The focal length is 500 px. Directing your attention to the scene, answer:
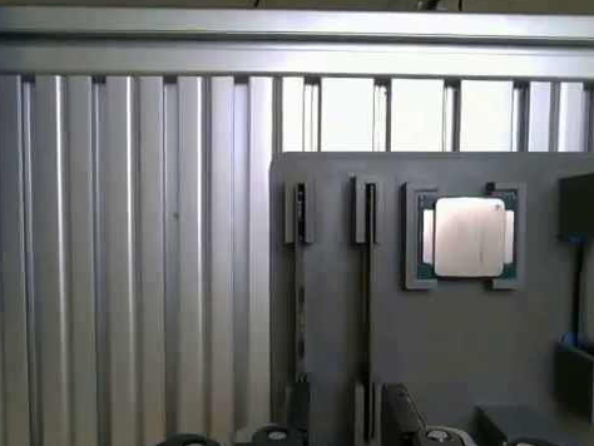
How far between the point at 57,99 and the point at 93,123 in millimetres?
24

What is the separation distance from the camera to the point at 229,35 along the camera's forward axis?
0.942 ft

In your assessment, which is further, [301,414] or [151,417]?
[151,417]

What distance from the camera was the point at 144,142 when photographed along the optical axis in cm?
28.6

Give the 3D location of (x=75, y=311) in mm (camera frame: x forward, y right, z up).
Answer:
(283, -128, -51)

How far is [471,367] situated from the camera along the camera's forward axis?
274mm

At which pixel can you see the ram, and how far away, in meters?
[367,313], 0.267 meters

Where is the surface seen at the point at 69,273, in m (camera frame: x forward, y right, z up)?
(0.285, -0.131, -0.029)

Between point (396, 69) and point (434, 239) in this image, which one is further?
point (396, 69)

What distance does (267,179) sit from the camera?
0.283 metres

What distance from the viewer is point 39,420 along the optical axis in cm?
28.3

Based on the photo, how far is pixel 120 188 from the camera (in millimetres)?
286

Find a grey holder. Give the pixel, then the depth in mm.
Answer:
(470,365), 274 mm

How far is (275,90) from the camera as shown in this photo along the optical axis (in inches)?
11.26

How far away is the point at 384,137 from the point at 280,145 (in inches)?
2.35

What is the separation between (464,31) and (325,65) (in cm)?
8.0

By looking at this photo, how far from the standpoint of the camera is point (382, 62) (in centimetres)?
28.4

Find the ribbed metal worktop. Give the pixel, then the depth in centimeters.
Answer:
[95, 266], 28.5 centimeters

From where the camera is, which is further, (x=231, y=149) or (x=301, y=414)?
(x=231, y=149)

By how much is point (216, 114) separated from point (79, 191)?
0.090 metres
